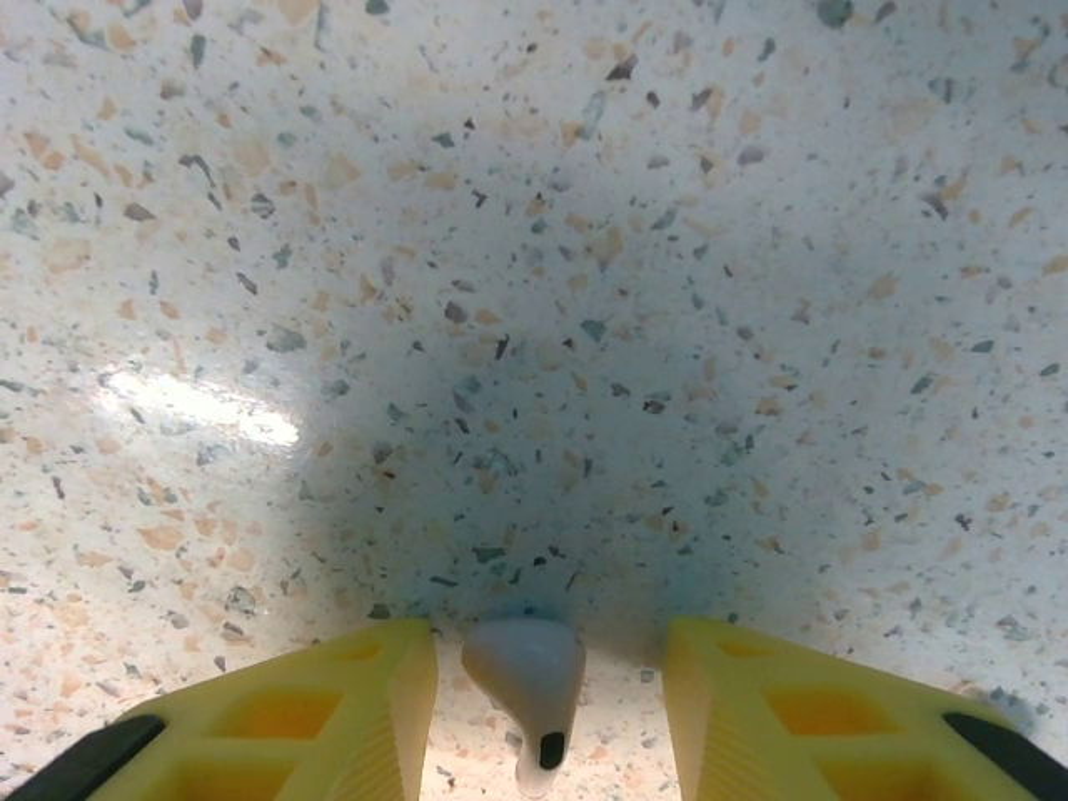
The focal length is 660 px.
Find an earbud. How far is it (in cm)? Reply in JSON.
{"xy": [528, 663], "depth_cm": 8.3}
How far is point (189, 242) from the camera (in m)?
0.073
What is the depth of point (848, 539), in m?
0.088
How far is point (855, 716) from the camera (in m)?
0.068
